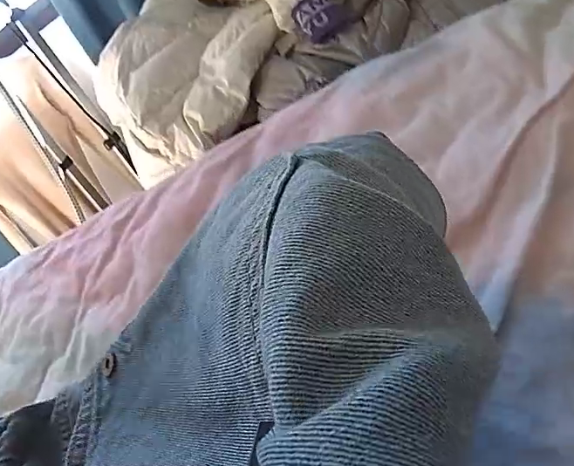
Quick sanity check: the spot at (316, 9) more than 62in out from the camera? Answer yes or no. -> no
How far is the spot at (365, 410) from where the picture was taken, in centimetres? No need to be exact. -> 9
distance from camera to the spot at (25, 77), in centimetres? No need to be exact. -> 126
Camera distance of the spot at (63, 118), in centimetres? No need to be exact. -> 128
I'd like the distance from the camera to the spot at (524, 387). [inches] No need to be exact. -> 9
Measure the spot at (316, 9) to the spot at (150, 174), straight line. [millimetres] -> 454
